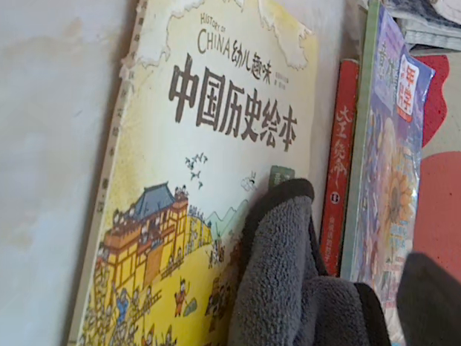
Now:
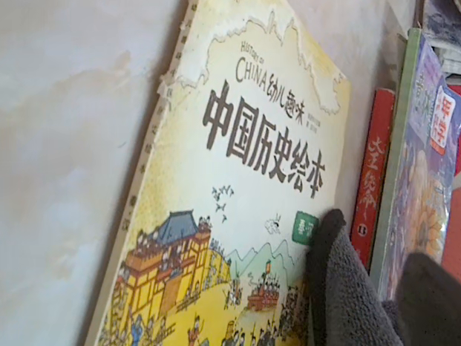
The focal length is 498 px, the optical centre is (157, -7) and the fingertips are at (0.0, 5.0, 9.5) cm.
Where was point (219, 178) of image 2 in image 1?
[191, 147]
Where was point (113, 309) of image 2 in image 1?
[96, 288]
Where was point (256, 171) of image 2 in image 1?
[228, 135]
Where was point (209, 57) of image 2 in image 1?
[169, 34]
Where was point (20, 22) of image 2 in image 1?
out of view
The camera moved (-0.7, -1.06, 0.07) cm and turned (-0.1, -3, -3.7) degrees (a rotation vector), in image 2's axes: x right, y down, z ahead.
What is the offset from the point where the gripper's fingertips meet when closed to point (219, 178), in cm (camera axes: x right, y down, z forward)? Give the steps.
Match in image 1: (191, 147)
Lens distortion: small
Without the rotation = (191, 147) rotated by (0.1, 3, 3.7) degrees = (207, 149)
Shift in y = 149 - 178 = -29 px
Pixels from centre = 149 - (-7) = 156 px
Depth = (focal length * move down - pixels from centre * move ahead) / shift = (498 * (-1.06) - 156 * 0.07) / (-29) = (-527.88 - 10.92) / (-29) = -538.8 / (-29) = 18.6 cm
Right of the camera ~ 2.3 cm
Down from the camera ~ 6.5 cm
Offset = (right, down, depth) - fingertips = (2.3, 6.5, 18.6) - (0.0, 5.0, 9.5) = (2.3, 1.5, 9.1) cm
If I closed now, would that point be between the fingertips? no
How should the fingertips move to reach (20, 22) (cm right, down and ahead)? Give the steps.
Match in image 1: out of view, so can't triangulate
Depth ~ 11.5 cm
Right of the camera = (x - centre x) * depth / focal length = (20 - 157) * 11.5 / 498 = -3.2 cm
Down from the camera = (y - centre y) * depth / focal length = (22 - (-7)) * 11.5 / 498 = 0.7 cm
Offset = (right, down, depth) - fingertips = (-3.2, 0.7, 11.5) - (0.0, 5.0, 9.5) = (-3.2, -4.3, 2.0) cm
If I closed now, would that point be between the fingertips? no
